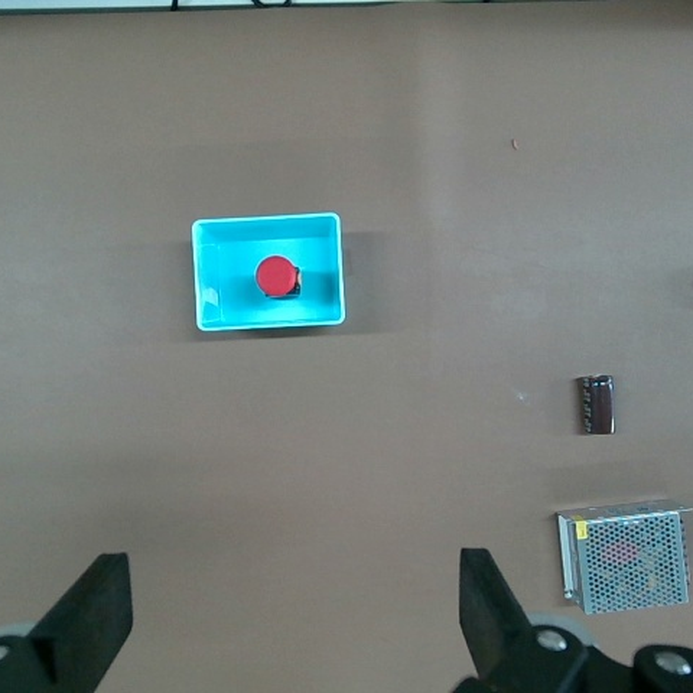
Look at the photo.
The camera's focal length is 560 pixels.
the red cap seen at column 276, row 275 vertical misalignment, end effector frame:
10 cm up
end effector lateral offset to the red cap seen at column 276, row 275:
5 cm left
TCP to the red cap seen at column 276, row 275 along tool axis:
39 cm
